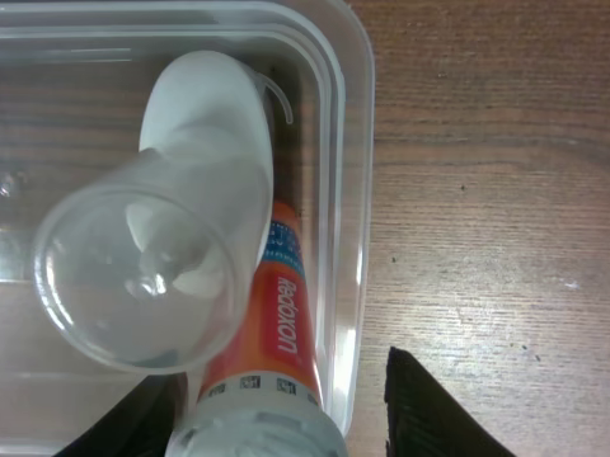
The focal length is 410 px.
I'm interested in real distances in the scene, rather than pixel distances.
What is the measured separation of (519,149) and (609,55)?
5.0cm

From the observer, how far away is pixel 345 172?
19.9 cm

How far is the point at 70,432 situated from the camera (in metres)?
0.255

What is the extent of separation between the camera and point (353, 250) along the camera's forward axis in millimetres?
214

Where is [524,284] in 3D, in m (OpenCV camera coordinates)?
(0.113, 0.029, 0.222)

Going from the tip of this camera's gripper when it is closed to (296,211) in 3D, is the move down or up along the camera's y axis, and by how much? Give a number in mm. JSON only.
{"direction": "up", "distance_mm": 43}

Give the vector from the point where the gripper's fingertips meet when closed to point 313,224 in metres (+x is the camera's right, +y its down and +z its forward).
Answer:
(0.012, -0.037, 0.113)

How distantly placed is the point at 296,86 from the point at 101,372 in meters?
0.199

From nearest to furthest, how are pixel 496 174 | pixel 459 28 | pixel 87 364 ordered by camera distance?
pixel 459 28
pixel 496 174
pixel 87 364

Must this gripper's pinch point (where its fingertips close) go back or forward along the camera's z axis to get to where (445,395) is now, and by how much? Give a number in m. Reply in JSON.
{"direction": "back", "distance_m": 0.022}

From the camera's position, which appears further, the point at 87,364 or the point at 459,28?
the point at 87,364

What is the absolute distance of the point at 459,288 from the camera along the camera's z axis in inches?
8.76

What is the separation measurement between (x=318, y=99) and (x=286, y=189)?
44mm

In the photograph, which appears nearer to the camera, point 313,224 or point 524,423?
point 313,224

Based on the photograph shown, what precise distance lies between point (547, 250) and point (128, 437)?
8.46 inches

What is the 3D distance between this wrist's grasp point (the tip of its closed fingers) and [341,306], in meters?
0.133

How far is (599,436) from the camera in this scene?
0.259 metres

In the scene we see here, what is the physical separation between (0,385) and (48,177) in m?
0.146

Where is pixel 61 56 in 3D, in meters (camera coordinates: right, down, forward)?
(-0.111, -0.079, 0.178)

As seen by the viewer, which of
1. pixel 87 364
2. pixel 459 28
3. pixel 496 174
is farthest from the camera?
pixel 87 364

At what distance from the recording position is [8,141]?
0.190 metres

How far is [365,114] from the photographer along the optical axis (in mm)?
190

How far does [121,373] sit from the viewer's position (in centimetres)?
23.9

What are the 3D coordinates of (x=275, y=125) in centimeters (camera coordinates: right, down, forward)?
(-1.4, -4.8, 19.0)

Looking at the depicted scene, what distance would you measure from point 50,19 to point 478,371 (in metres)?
0.281

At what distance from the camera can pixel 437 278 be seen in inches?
8.67
